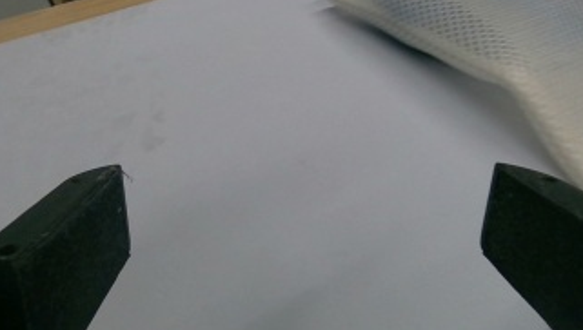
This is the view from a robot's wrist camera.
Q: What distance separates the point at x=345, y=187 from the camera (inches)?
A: 7.4 inches
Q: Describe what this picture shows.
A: Two dark gripper fingers are held open over a mostly bare white surface, with a pale mesh item with a cream-coloured edge at the upper right.
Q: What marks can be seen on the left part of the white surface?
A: Faint grey smudges
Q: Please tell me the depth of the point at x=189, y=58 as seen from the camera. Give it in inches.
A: 10.5 inches
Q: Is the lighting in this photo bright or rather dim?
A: Rather dim
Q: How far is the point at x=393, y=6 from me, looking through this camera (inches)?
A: 9.7 inches
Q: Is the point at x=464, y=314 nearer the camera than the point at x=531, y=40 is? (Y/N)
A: Y
